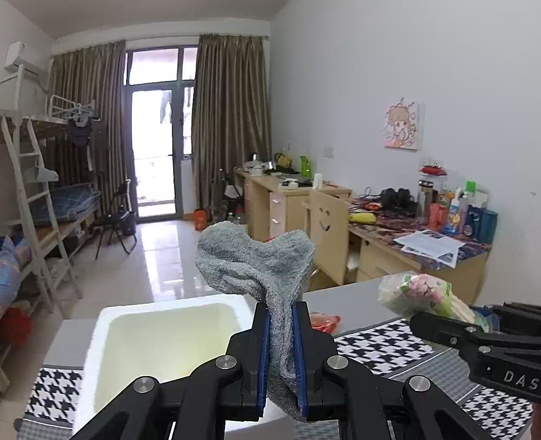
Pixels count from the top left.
Input: Need depth of the white foam box at 138,321 from the camera. Reply in plain English.
Output: That's 261 millimetres.
Input: Estimate the camera's range to the spot at pixel 458,43. Reply in plain English.
Output: Close to 915 millimetres.
Input: How far away from the viewer does the grey sock at 261,264 sit? Reply in plain English.
Output: The camera is 139 millimetres from the grey sock at 261,264.
Input: How far is the white foam box at 138,321 to the spot at pixel 458,43? Reply in plain English.
Output: Looks like 1680 millimetres.
Input: In this picture, how far from the camera is the spot at pixel 478,224? Reply in plain English.
Output: It's roughly 965 millimetres from the lens.
Input: What is the depth value of the spot at pixel 384,197? Reply in plain English.
Output: 1390 millimetres or so.
